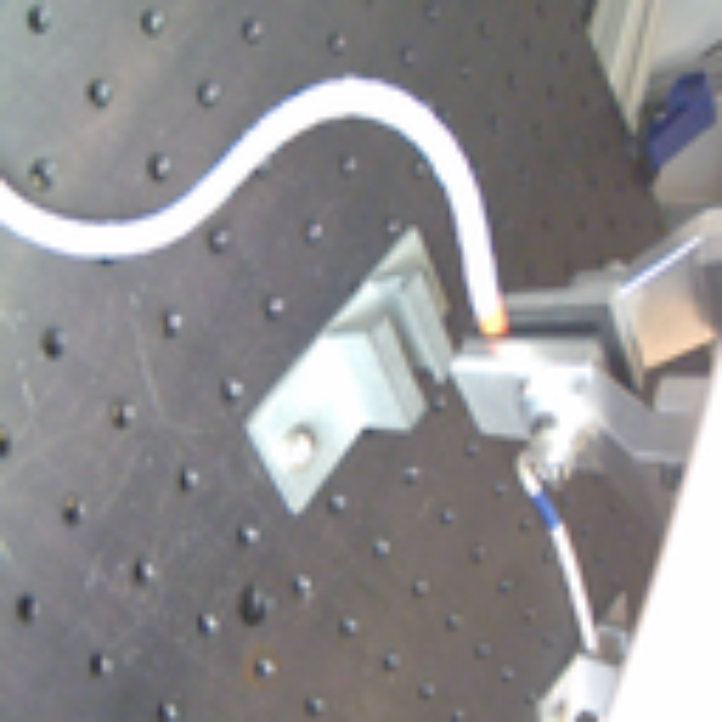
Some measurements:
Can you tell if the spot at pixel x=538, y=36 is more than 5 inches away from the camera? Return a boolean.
True
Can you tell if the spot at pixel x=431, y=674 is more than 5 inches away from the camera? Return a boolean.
True
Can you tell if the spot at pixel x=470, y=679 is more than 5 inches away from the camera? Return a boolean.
True
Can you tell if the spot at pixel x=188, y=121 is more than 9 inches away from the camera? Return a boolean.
False
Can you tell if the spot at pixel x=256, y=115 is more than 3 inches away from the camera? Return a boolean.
True
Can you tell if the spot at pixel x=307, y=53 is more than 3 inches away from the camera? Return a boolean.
True
